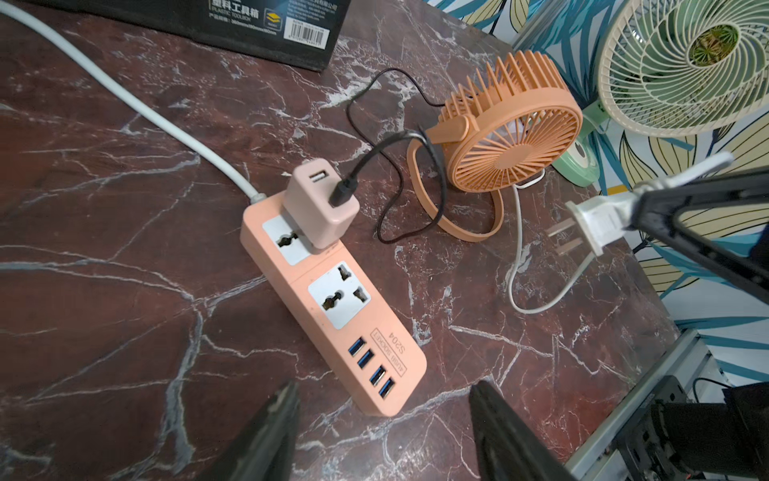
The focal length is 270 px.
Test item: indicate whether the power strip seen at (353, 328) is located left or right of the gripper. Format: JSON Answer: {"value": "left"}
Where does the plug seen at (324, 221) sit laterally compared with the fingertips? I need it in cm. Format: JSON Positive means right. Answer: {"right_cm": -3.4}
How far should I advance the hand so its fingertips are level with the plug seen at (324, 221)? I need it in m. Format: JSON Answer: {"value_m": 0.080}
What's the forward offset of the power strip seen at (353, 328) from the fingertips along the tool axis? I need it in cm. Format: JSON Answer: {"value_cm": 7.3}
